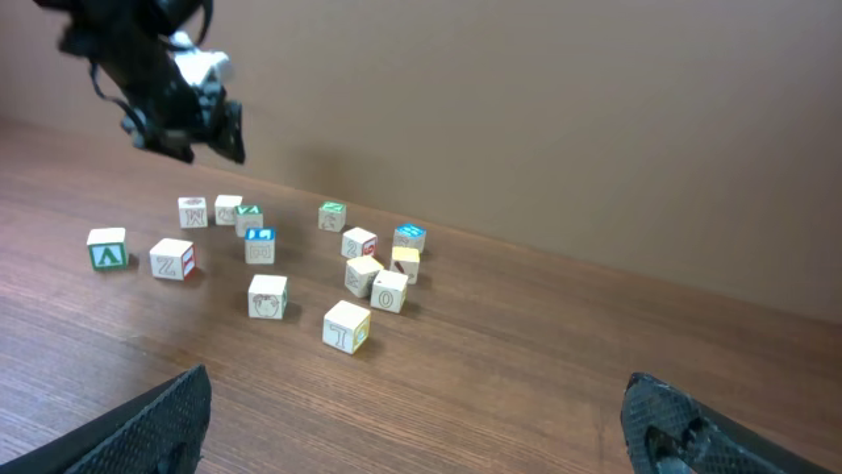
Is the cream oval-marked cube seen at (344,331) sitting left or right of the fingertips? Answer: Left
Compared with the jaws, is the small wooden cube seen at (107,238) on the left or the right? Answer: Left
how far do the fingers have to go forward to get to the small wooden cube seen at (107,238) Answer: 0.306 m
